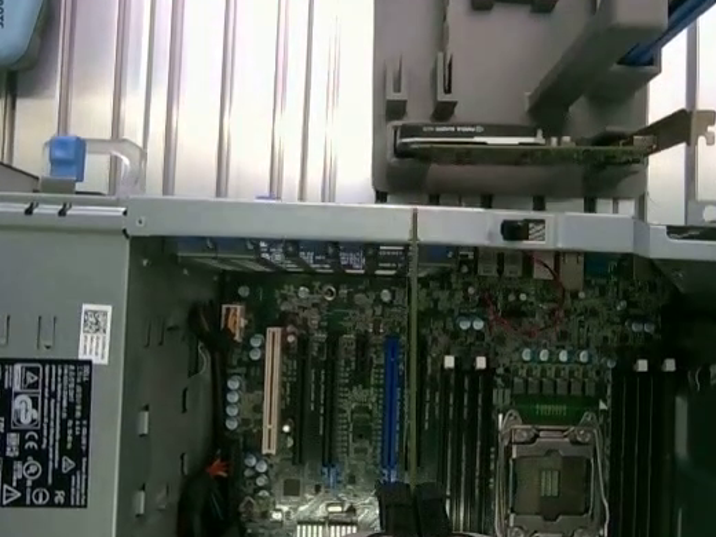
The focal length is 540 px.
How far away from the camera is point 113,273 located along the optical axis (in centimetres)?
24.1

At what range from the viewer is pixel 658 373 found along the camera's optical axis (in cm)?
37.3

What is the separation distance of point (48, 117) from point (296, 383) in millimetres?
270

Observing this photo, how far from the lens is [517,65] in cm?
41.0

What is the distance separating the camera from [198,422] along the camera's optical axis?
34.8 cm

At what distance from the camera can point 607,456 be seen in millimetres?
372

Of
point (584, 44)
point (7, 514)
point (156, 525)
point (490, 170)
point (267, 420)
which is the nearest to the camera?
point (7, 514)

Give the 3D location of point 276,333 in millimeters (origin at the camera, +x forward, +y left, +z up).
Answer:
(369, 55, -45)

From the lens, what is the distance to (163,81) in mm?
417

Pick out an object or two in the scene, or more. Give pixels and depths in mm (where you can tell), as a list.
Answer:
- CPU socket [551,478]: 369 mm
- ram [415,346]

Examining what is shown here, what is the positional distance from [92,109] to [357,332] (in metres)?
0.257

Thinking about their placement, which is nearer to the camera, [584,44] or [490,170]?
[584,44]

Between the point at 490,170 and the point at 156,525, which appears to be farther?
the point at 490,170

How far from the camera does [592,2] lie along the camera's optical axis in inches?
16.27

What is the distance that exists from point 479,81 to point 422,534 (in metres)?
0.363

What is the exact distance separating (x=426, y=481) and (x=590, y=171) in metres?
0.258

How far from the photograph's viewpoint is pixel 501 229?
23.7cm

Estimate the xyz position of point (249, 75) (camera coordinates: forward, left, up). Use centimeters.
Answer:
(41.7, 8.1, 14.5)
